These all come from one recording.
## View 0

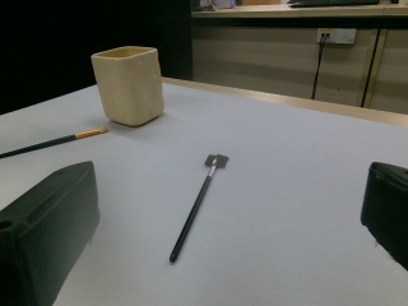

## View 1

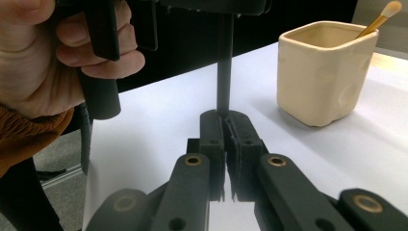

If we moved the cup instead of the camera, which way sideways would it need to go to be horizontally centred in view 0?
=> right
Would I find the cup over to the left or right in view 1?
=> right
